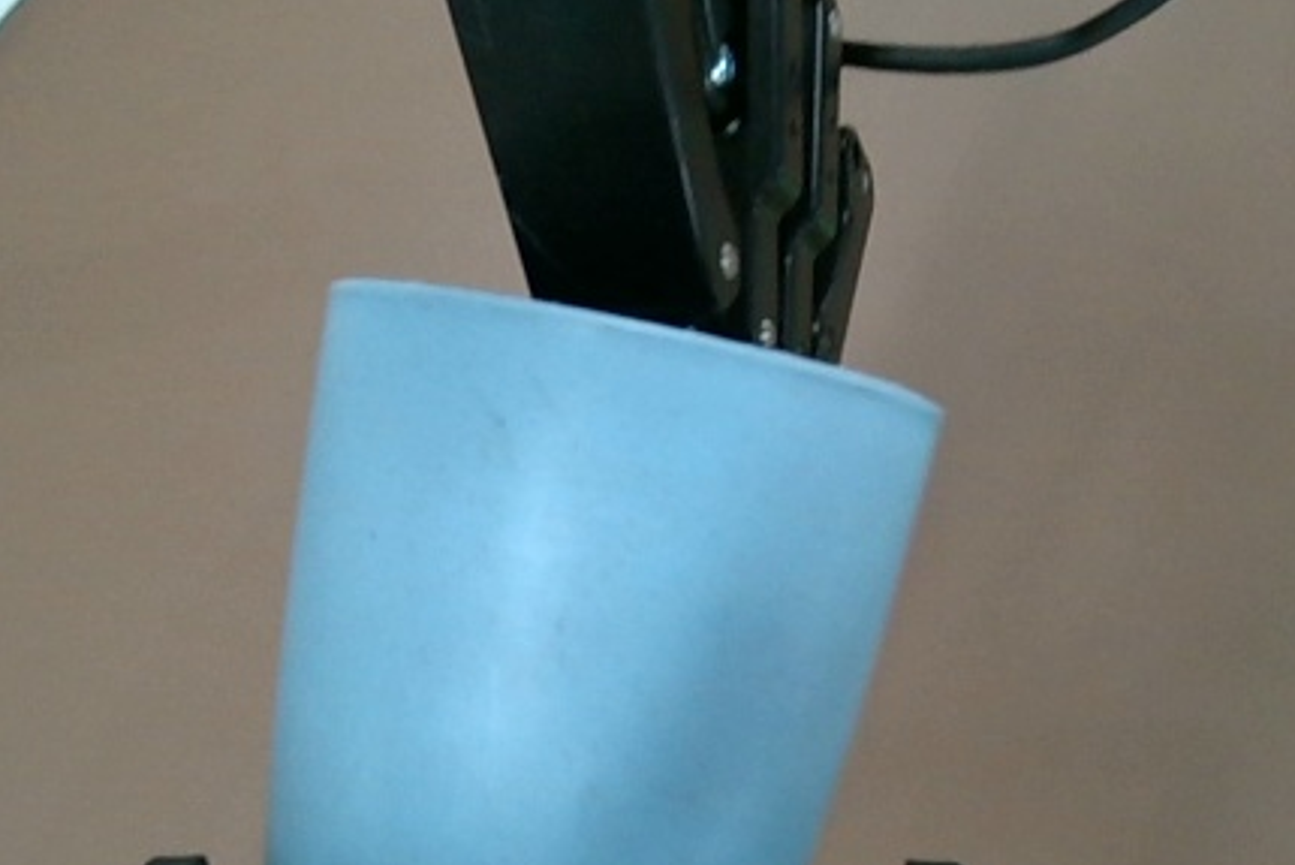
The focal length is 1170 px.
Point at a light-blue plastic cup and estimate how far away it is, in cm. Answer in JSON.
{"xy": [597, 553], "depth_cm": 13.0}
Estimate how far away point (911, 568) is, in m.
0.650
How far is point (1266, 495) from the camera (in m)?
0.675
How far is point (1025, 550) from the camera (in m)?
0.657
